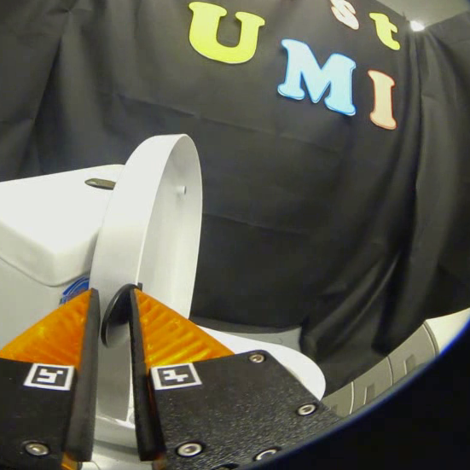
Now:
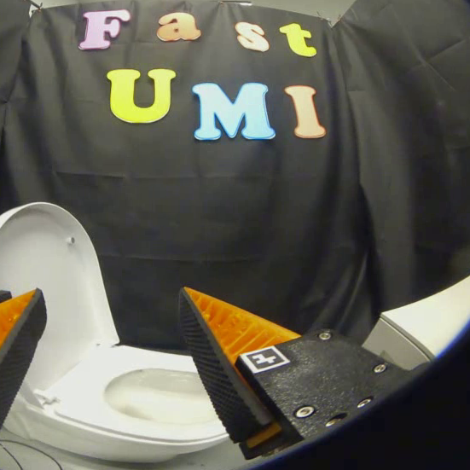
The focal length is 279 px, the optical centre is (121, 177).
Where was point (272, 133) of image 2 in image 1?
[352, 110]
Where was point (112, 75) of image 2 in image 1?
[195, 6]
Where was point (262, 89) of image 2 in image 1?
[350, 64]
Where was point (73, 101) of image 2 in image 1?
[149, 24]
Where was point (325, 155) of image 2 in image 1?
[390, 149]
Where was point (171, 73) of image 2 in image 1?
[260, 21]
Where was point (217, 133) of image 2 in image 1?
[301, 94]
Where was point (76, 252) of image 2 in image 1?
[180, 204]
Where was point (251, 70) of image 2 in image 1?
[340, 43]
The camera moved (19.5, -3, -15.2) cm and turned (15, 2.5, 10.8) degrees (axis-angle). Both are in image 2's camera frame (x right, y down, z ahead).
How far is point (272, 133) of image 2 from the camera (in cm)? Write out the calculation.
Same point in image 1: (352, 110)
Lens distortion: too large to triangulate
Depth by eye ~ 115.6 cm
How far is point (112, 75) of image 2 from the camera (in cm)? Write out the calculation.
Same point in image 1: (195, 6)
Lens distortion: too large to triangulate
Depth by eye ~ 134.1 cm
